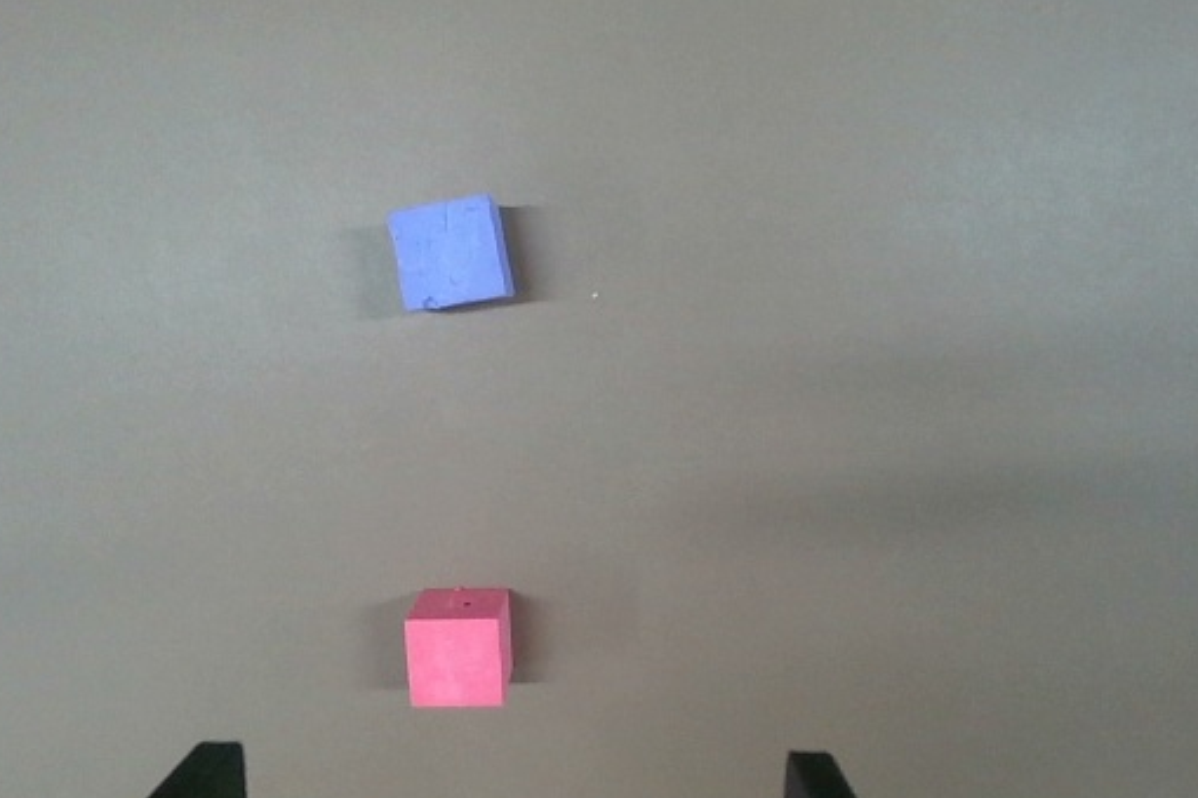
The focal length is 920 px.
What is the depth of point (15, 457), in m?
0.622
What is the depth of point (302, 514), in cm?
62.2
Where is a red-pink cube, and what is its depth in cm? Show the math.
Pixel: (460, 665)
Edge pixels: (458, 589), (458, 705)
Apparent size = 705 - 589 = 116 px
Actual size ≈ 7.6 cm
Depth = focal length × actual size / apparent size = 920 × 7.6 / 116 = 60.3 cm
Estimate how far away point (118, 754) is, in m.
0.658
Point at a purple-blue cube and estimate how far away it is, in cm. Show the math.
Pixel: (450, 245)
Edge pixels: (398, 264), (504, 243)
Apparent size = √((504 - 398)² + (264 - 243)²) = 108 px
Actual size ≈ 6.3 cm
Depth = focal length × actual size / apparent size = 920 × 6.3 / 108 = 53.7 cm
